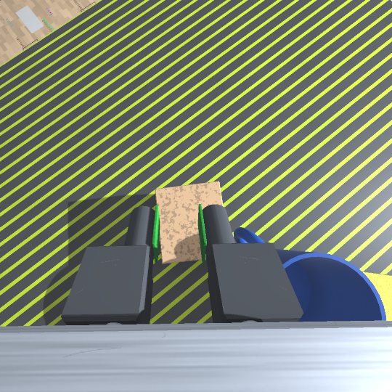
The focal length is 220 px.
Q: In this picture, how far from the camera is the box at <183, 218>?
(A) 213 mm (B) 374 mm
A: A
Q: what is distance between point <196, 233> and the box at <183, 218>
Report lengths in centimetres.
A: 1.8 cm
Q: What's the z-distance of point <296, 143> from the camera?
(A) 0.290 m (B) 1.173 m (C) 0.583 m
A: A
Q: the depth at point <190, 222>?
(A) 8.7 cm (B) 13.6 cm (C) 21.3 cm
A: C
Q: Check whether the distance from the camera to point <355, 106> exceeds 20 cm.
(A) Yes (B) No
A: A
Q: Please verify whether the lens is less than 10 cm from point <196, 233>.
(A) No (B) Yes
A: A
